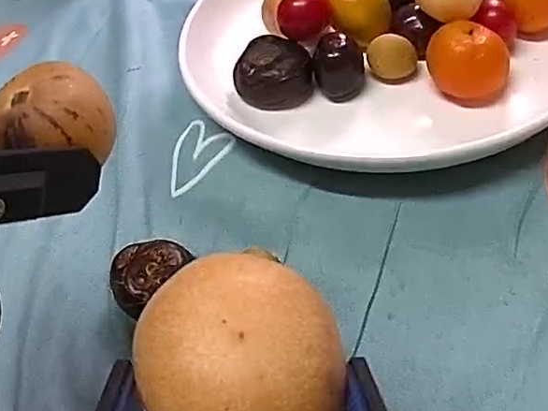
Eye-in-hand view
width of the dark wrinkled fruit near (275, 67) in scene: 4.4 centimetres
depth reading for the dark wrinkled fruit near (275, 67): 30.4 centimetres
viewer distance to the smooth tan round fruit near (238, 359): 9.8 centimetres
